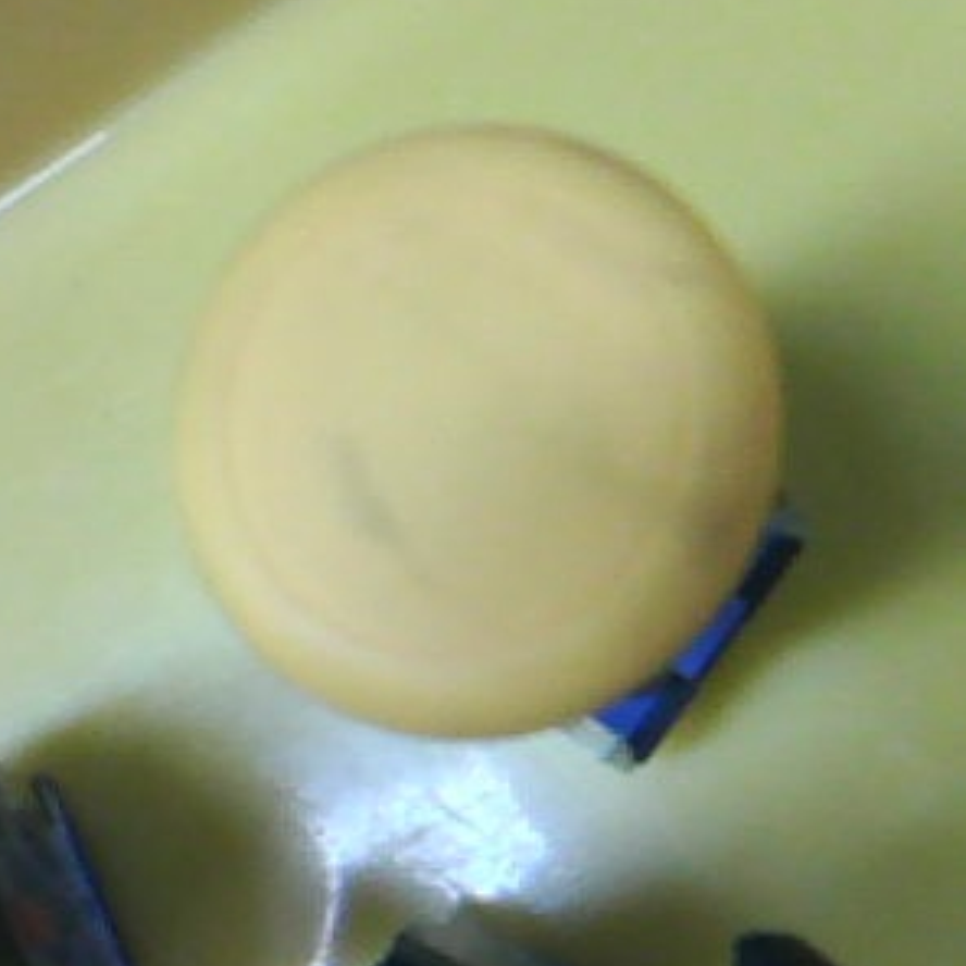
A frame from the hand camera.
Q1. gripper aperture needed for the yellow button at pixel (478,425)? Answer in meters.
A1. About 0.037 meters.

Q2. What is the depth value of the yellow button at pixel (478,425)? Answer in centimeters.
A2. About 9.8 centimeters.

